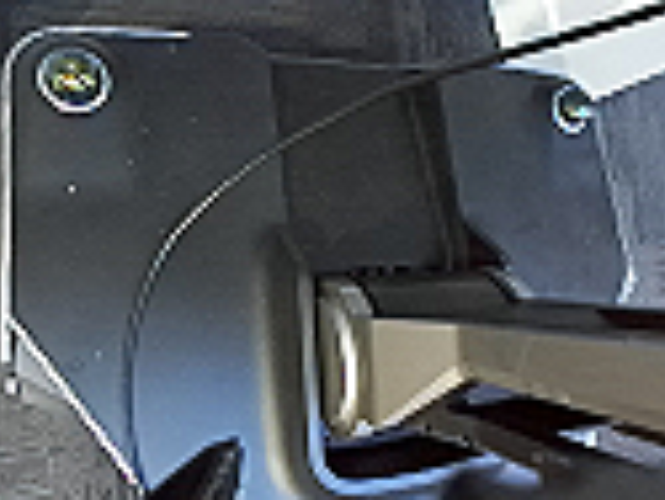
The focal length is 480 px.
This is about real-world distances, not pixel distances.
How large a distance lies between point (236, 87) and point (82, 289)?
0.746 ft

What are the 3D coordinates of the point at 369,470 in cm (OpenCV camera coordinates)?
(3.2, 18.9, 40.5)

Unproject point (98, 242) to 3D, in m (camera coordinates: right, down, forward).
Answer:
(-0.187, -0.006, 0.369)

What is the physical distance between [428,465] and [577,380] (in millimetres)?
256

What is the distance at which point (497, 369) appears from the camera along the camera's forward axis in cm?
24.0

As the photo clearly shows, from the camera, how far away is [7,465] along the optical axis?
1.851 ft

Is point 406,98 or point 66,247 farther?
point 406,98

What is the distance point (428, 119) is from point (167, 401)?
15.76 inches

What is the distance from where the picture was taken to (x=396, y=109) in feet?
1.83

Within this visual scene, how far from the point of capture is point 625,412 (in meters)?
0.18

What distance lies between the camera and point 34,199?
35.8 centimetres

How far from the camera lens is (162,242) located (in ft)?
1.27

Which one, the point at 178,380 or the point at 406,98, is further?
the point at 406,98

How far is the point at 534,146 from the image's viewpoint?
569mm

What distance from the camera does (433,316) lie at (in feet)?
0.98

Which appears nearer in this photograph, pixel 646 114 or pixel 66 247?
pixel 66 247

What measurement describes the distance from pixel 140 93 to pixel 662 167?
3.502 feet

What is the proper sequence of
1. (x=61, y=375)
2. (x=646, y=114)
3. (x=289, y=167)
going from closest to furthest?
(x=61, y=375) < (x=289, y=167) < (x=646, y=114)

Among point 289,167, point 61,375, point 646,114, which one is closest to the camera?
point 61,375

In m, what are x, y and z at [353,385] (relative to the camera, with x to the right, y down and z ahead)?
(0.015, 0.096, 0.335)

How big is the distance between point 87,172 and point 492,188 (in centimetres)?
40.3

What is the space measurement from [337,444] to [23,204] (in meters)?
0.34

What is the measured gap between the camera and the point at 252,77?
17.85 inches
